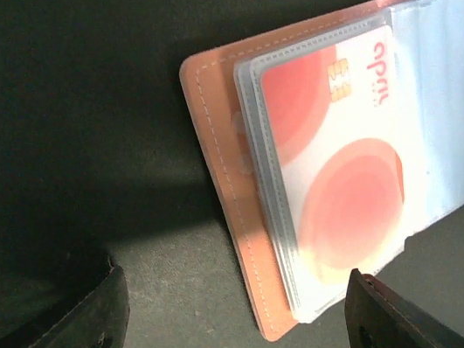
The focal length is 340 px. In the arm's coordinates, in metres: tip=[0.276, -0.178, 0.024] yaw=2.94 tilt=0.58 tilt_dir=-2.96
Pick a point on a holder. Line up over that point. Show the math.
Holder: at (259, 257)
Where the gripper would land: (209, 264)
Error right in the image ~ 0.015 m
Error up in the image ~ 0.002 m
Image right, in the arm's axes = (cos(yaw), sin(yaw)) = (cos(2.94), sin(2.94)) = (-0.980, 0.200)
Image up, in the arm's axes = (-sin(yaw), cos(yaw)) = (-0.200, -0.980)
Move = error right * image right + error up * image up = 0.015 * (-0.980, 0.200) + 0.002 * (-0.200, -0.980) = (-0.015, 0.001) m
New position = tip + move = (0.276, -0.178) + (-0.015, 0.001) = (0.261, -0.177) m
Length of the move = sqrt((-0.015)**2 + 0.001**2) = 0.015 m
Already lined up (within 0.02 m)? 0.015 < 0.02, so yes
